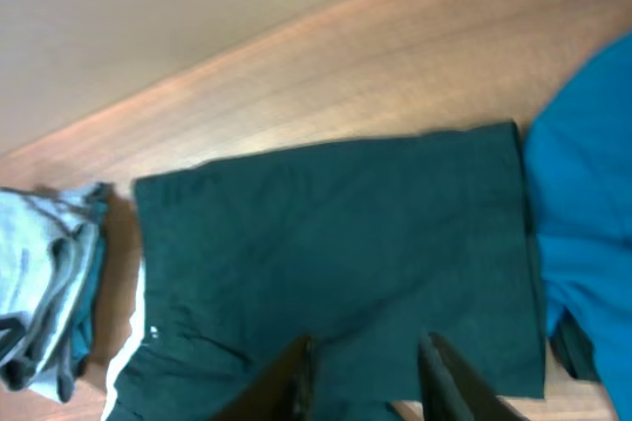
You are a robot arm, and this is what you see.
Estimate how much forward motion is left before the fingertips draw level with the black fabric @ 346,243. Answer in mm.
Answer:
300
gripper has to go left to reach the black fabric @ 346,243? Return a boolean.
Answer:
true
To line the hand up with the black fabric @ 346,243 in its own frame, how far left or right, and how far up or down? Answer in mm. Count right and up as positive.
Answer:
-26, -141
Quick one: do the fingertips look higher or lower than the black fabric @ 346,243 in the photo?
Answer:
lower
